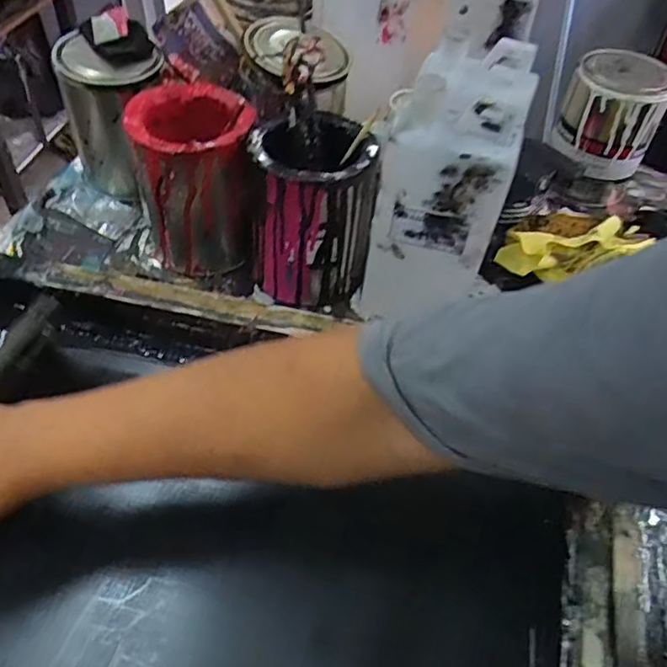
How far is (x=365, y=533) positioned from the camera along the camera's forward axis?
18.70 inches

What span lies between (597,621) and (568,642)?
22 mm

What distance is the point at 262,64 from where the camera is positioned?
576 millimetres

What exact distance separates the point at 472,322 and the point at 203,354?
0.945 ft

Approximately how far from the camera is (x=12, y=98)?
77.04 inches

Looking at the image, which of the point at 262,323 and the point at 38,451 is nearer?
the point at 38,451

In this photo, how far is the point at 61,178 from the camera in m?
0.706

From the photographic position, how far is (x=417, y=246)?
494 millimetres

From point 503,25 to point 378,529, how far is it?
1.803 ft

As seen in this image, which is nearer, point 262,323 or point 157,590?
point 157,590

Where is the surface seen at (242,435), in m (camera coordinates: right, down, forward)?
(-0.050, 0.057, 0.332)

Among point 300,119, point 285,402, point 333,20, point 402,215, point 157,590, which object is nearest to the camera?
point 285,402

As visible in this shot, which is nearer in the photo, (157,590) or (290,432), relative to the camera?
(290,432)

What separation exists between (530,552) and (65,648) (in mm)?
337

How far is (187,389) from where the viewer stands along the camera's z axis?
0.338 m

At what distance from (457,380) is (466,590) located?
0.814 ft

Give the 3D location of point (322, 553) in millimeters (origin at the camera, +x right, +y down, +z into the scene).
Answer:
(-9, 169, 460)

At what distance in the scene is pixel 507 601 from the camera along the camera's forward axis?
18.03 inches

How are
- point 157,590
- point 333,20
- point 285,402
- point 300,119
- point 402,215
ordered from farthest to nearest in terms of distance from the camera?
point 333,20 > point 300,119 > point 402,215 > point 157,590 > point 285,402

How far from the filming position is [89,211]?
66.6 centimetres

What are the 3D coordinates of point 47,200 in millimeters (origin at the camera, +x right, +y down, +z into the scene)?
(-330, -154, 690)

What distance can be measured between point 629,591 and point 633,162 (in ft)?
1.625

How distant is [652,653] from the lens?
16.33 inches
